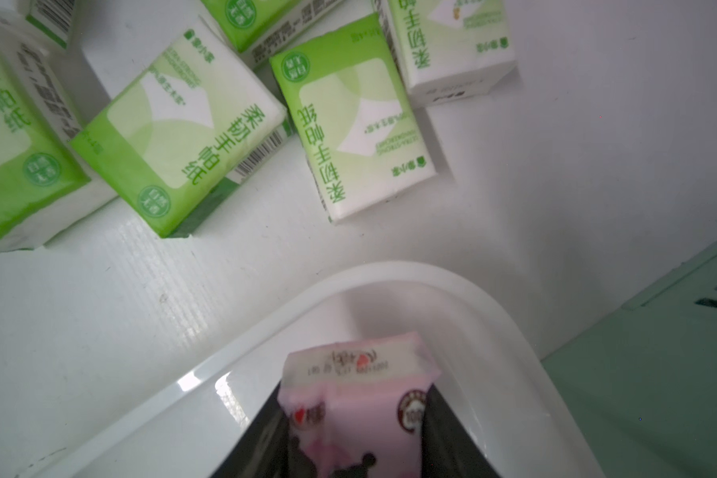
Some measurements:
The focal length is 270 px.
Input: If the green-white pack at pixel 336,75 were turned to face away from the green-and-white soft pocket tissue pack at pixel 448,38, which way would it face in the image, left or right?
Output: left
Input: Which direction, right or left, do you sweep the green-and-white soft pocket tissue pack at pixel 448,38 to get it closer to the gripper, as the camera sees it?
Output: left
